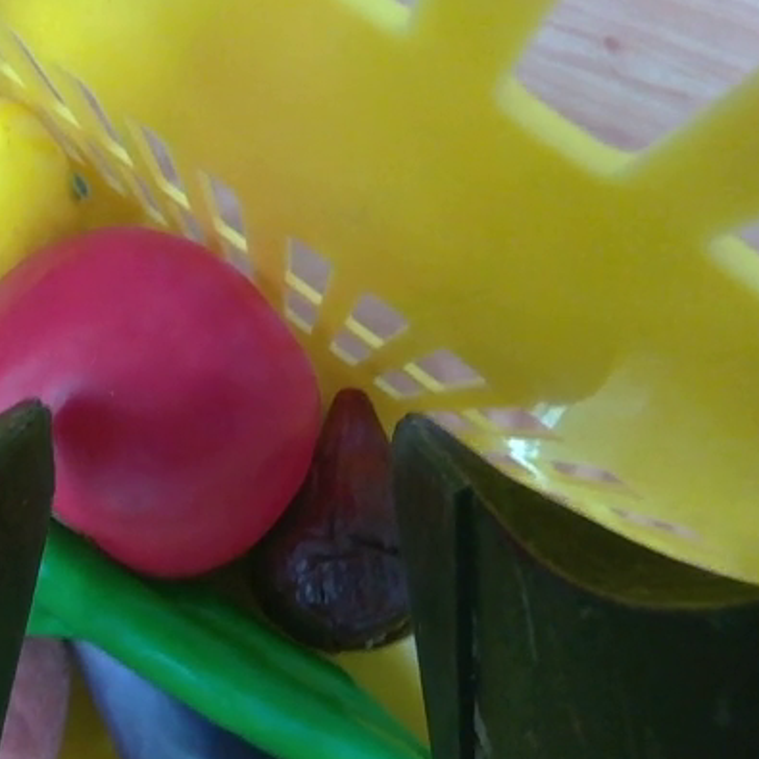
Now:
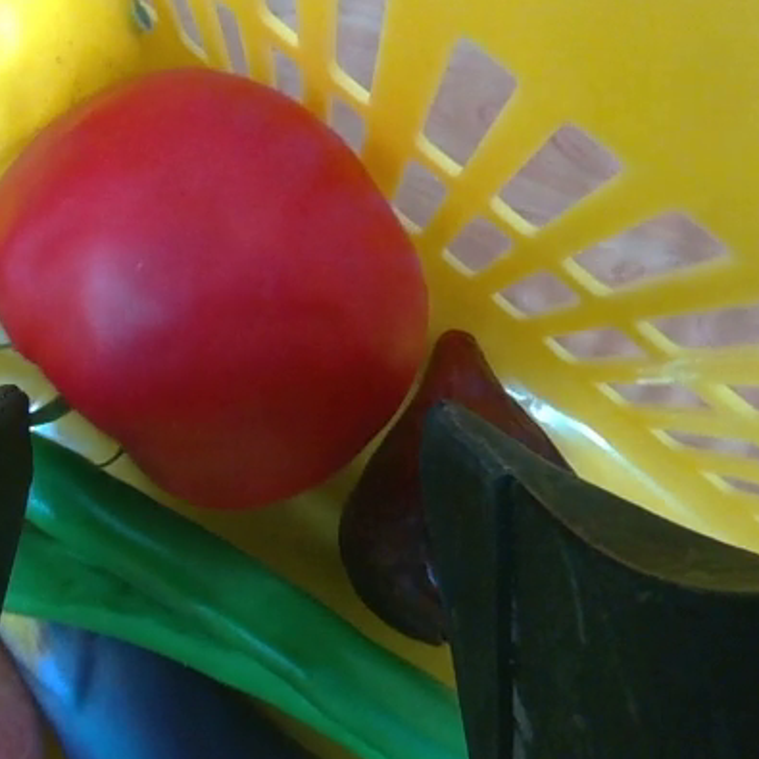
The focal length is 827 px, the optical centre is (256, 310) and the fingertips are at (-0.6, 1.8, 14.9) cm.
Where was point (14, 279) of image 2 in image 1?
out of view
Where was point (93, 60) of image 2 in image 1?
[41, 224]
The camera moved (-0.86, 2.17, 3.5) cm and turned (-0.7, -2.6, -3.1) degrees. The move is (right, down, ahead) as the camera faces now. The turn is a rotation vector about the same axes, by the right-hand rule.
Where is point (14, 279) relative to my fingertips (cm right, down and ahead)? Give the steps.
Match in image 1: out of view, so can't triangulate
Depth ≈ 13.3 cm
Right of the camera = (x − centre x) × depth / focal length = (14 − 256) × 13.3 / 827 = -3.9 cm
Down from the camera = (y − centre y) × depth / focal length = (279 − 310) × 13.3 / 827 = -0.5 cm
From the fingertips = (right, down, depth) − fingertips = (-3.9, -0.5, 13.3) − (-0.6, 1.8, 14.9) = (-3.3, -2.3, -1.6) cm
Between the fingers? no
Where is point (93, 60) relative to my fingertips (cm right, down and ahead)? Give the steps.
Match in image 1: (41, 224)
Lens distortion: small
With the camera's turn undone = (41, 224) rotated by (0.7, 2.6, 3.1) degrees = (85, 204)
Shift in y = 204 − 60 = 144 px
Pixels from centre = 204 − 310 = -106 px
Depth = (focal length × move down − pixels from centre × move ahead) / shift = (827 × 2.17 − (-106) × 3.5) / 144 = (1794.59 − (-371)) / 144 = 2165.59 / 144 = 15.0 cm
Right of the camera = (x − centre x) × depth / focal length = (93 − 256) × 15.0 / 827 = -3.0 cm
Down from the camera = (y − centre y) × depth / focal length = (60 − 310) × 15.0 / 827 = -4.5 cm
From the fingertips = (right, down, depth) − fingertips = (-3.0, -4.5, 15.0) − (-0.6, 1.8, 14.9) = (-2.4, -6.3, 0.1) cm
Between the fingers? no
